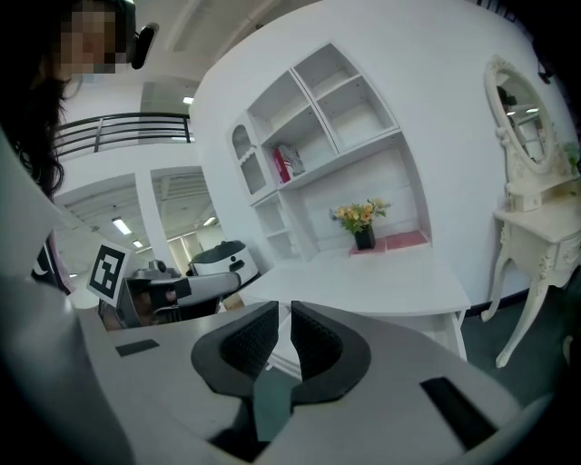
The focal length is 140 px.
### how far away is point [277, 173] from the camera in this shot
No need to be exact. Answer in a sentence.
The range from the camera to point [277, 173] is 0.85 m.

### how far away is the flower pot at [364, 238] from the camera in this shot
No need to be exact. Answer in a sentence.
The range from the camera to the flower pot at [364, 238] is 0.68 m.

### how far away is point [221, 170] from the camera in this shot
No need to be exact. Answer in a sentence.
The range from the camera to point [221, 170] is 1.53 m.

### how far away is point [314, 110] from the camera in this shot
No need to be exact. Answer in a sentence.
The range from the camera to point [314, 110] is 0.55 m.

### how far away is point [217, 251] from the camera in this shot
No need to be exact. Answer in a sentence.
The range from the camera to point [217, 251] is 1.16 m.

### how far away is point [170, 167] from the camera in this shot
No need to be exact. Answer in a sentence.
The range from the camera to point [170, 167] is 1.43 m.

